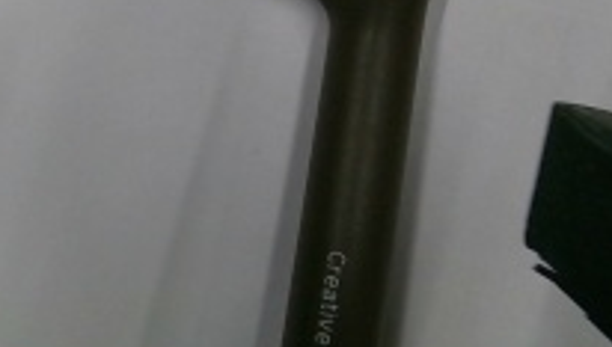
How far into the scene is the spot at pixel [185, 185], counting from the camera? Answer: Approximately 14.7 centimetres.
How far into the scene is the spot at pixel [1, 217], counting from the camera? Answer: Approximately 14.6 centimetres.
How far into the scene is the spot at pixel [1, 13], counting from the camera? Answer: Approximately 14.8 centimetres.
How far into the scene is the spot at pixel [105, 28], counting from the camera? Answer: Approximately 14.8 centimetres.
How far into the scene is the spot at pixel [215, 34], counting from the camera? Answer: Approximately 14.8 centimetres.
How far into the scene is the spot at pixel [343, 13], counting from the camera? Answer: Approximately 14.0 centimetres.
